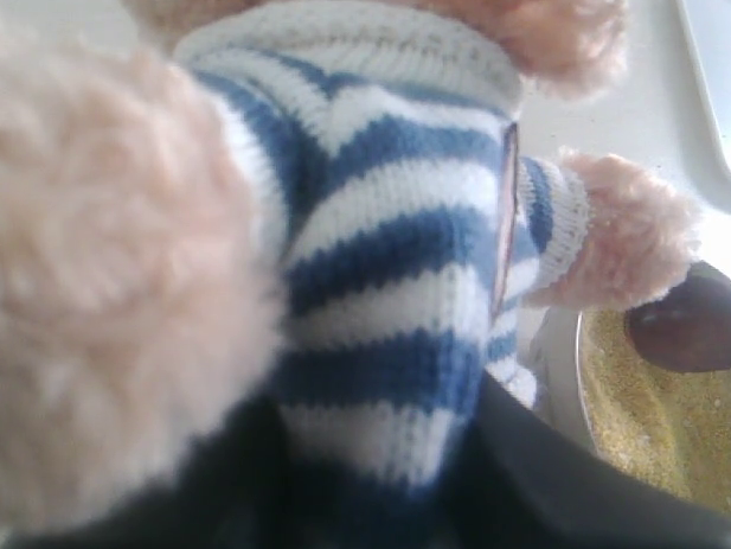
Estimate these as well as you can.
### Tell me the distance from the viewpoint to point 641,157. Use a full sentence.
The depth of point 641,157 is 391mm.

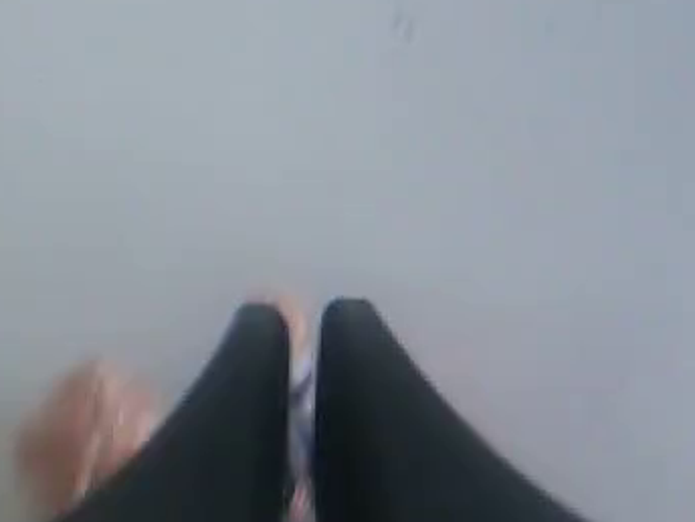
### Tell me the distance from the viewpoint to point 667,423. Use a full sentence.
The depth of point 667,423 is 660mm.

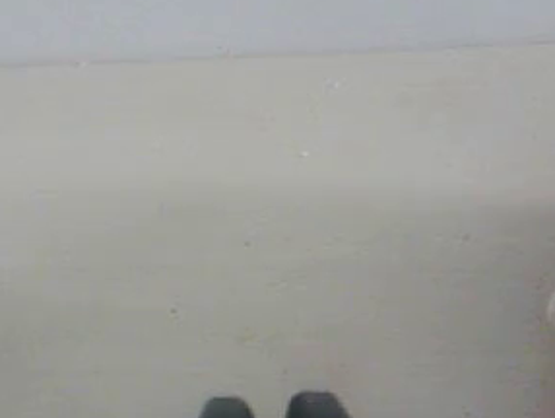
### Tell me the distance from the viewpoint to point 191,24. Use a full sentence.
The depth of point 191,24 is 675mm.

